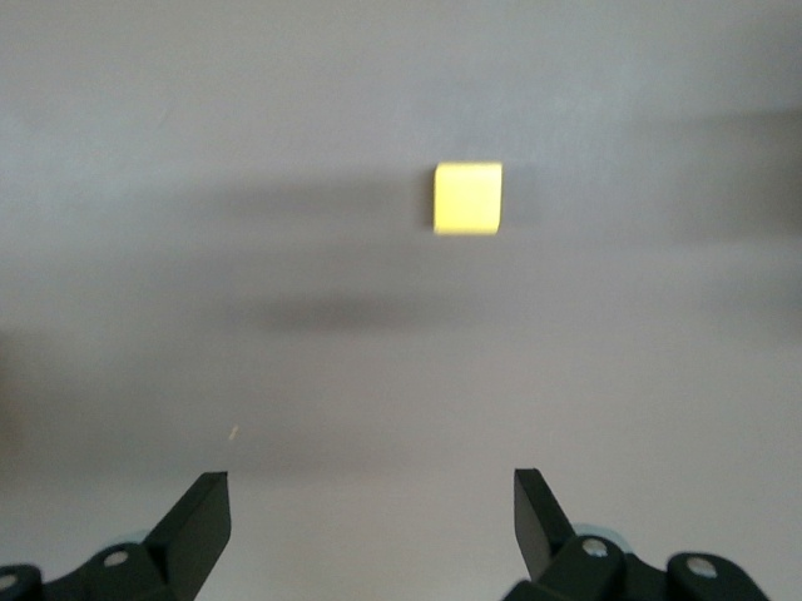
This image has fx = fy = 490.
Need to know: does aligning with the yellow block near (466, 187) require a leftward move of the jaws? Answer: No.
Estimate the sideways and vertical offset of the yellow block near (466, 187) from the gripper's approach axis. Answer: 2.4 inches to the right, then 4.8 inches up.
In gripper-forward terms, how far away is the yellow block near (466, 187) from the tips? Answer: Approx. 8.6 inches.
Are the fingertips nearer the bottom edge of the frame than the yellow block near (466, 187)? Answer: Yes.
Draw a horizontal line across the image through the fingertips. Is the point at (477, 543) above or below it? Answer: Below.
